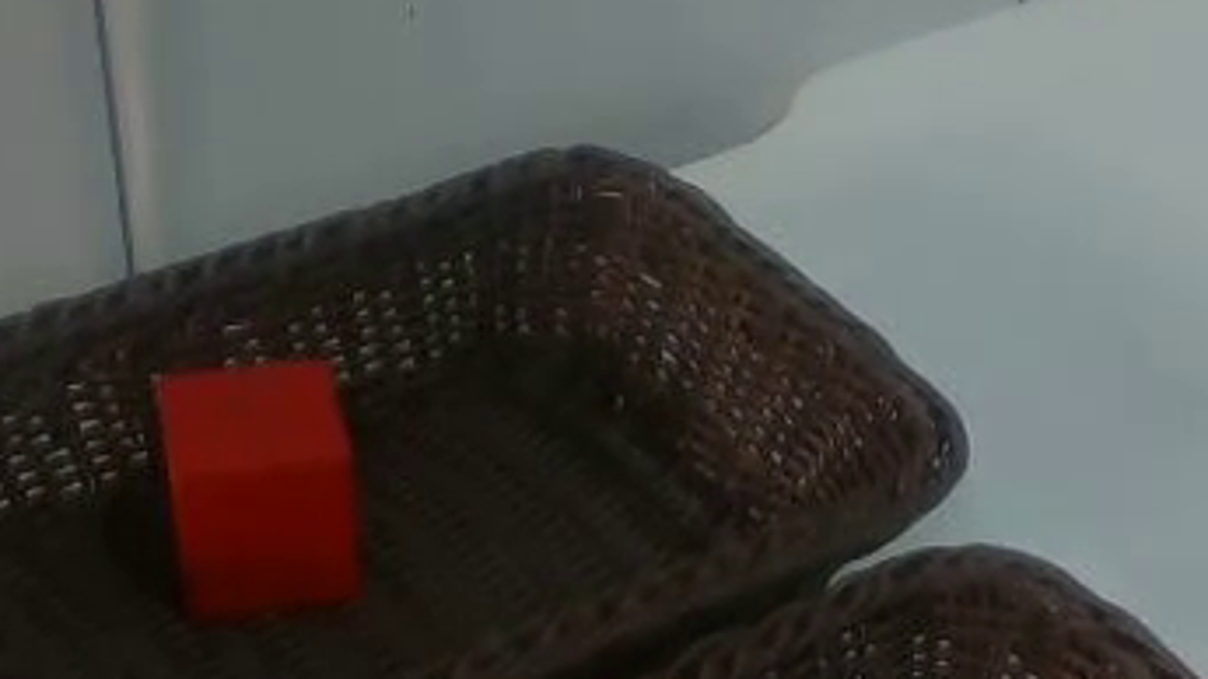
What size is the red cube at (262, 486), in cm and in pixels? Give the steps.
Physical size ≈ 6.8 cm
Edge pixels: (248, 368), (277, 611)
Size in pixels = √((277 - 248)² + (611 - 368)²) = 245 px
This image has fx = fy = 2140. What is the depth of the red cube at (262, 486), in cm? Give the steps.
Distance = focal length · physical size / size in pixels = 2140 · 6.8 / 245 = 59.4 cm
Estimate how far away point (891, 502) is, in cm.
56.7
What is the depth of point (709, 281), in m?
0.653
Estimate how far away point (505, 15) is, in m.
0.749
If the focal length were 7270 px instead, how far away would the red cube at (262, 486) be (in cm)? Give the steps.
Distance = focal length · physical size / size in pixels = 7270 · 6.8 / 245 = 201.8 cm
